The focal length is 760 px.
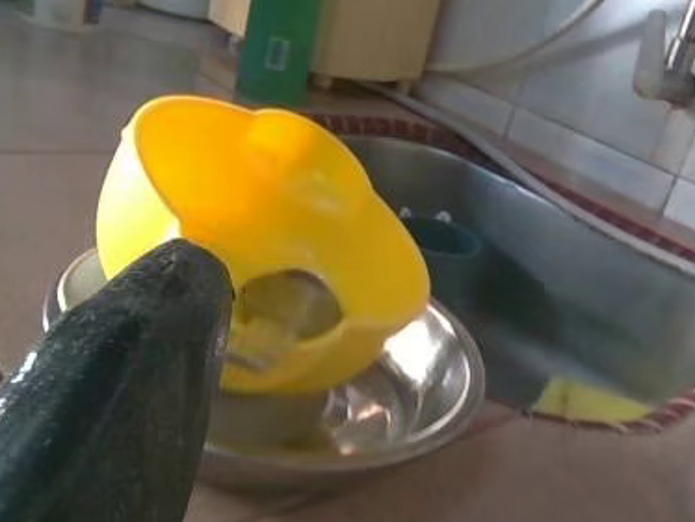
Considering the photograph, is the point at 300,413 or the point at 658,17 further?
the point at 658,17

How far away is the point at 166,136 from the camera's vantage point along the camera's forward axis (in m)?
0.25

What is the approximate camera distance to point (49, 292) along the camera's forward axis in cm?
30.3

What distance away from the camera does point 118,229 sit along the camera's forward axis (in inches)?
8.97

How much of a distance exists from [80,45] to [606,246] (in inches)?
19.66

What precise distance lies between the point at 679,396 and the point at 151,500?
338mm

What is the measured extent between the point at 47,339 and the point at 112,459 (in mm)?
14

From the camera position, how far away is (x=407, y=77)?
0.81 m

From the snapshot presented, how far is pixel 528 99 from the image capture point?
0.75 meters

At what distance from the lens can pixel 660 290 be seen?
1.836ft

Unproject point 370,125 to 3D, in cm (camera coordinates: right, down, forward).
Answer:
(2.4, -13.0, 70.9)

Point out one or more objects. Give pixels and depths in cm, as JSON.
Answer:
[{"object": "cup", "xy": [261, 203], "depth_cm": 28.1}]

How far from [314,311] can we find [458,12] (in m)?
0.64

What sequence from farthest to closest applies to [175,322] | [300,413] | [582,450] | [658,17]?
1. [658,17]
2. [582,450]
3. [300,413]
4. [175,322]

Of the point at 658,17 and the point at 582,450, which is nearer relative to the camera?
the point at 582,450

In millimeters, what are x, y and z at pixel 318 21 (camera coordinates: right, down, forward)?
(-24, -211, 654)

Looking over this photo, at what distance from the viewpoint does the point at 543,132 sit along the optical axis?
0.74 m

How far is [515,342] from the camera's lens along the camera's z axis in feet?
2.18
